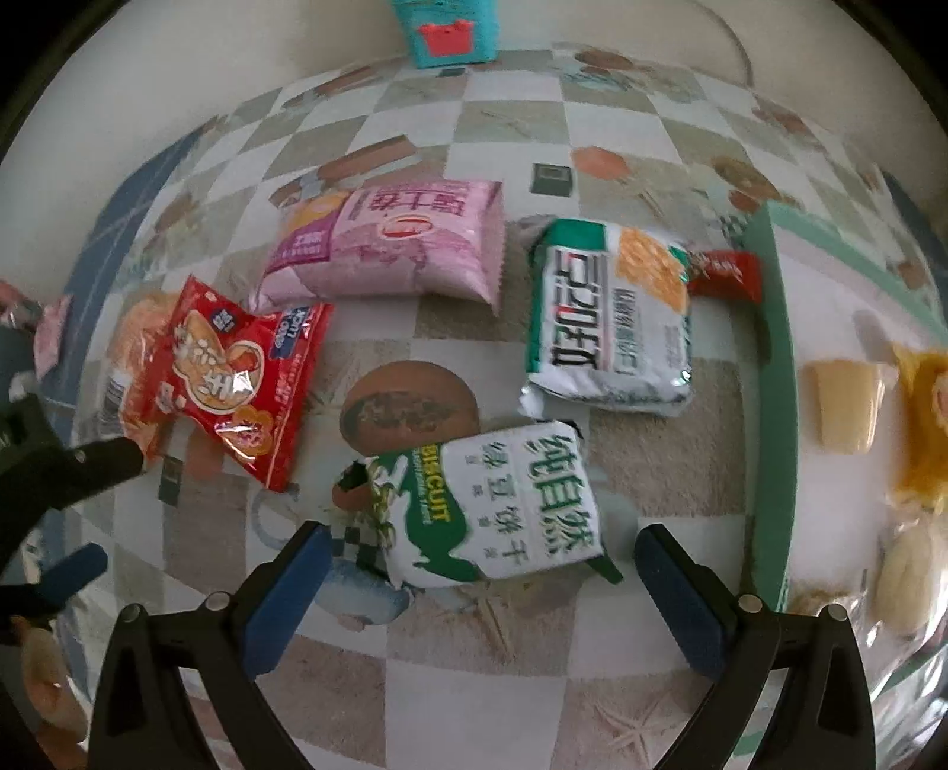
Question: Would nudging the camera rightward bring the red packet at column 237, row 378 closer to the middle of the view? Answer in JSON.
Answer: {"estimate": "no"}

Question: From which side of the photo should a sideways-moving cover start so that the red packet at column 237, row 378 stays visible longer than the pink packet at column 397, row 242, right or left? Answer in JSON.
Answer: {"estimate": "right"}

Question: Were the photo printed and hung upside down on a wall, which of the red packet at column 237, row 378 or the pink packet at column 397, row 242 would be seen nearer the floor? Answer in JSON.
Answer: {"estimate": "the pink packet"}

